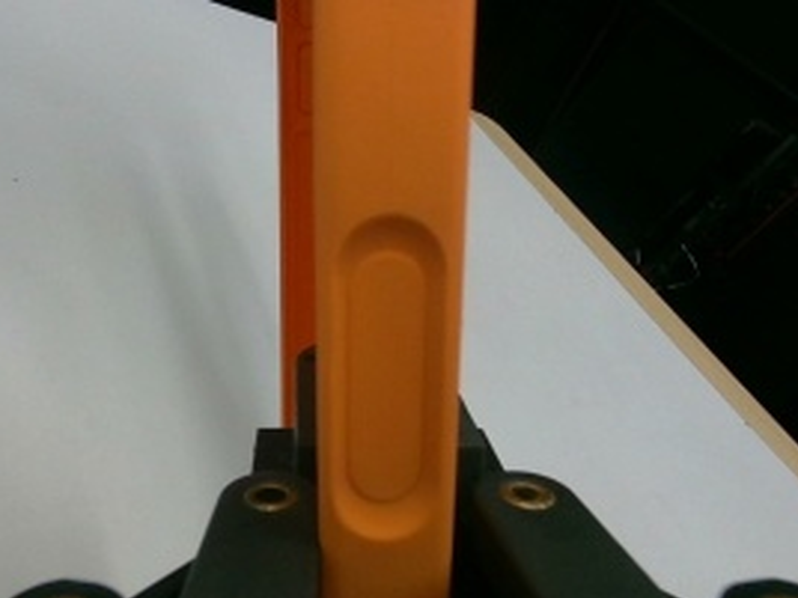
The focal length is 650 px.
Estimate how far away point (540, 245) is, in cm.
42.7
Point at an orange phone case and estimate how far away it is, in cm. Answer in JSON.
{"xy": [391, 46], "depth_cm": 5.2}
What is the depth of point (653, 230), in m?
1.543
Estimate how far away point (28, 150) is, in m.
0.268
